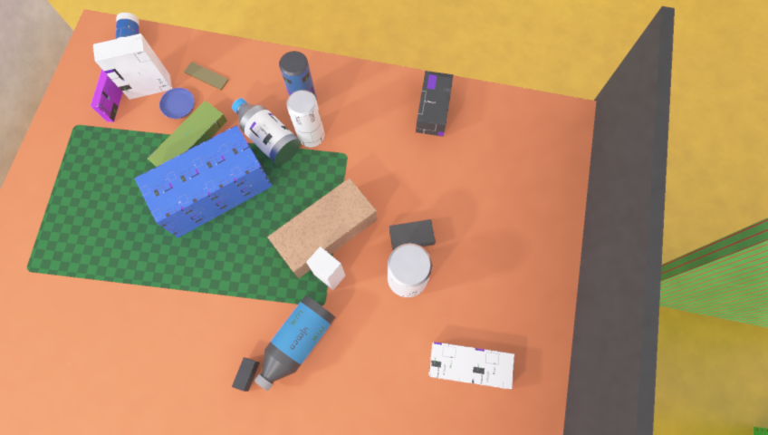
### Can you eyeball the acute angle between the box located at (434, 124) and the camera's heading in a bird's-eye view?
11 degrees

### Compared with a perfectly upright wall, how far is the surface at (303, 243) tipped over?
90 degrees

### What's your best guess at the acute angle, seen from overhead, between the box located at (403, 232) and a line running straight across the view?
9 degrees

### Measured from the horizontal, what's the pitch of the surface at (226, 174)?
0 degrees

